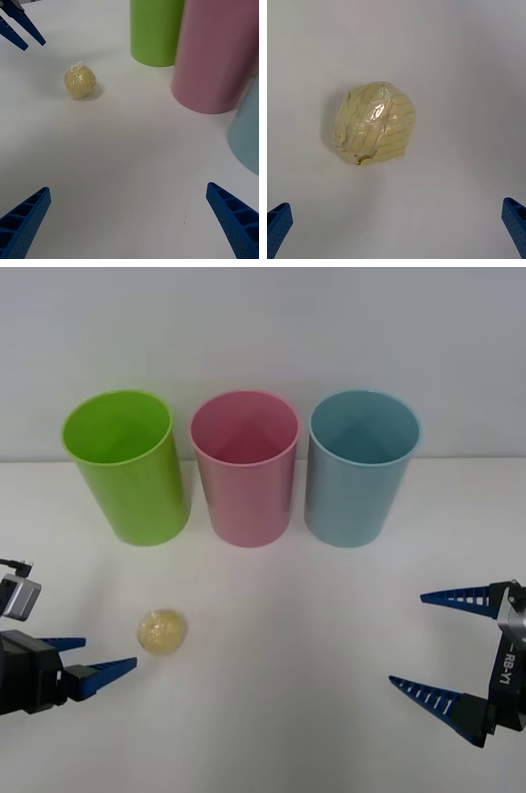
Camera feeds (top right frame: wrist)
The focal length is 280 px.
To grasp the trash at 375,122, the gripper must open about 0.064 meters.
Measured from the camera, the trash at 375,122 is 0.203 meters away.
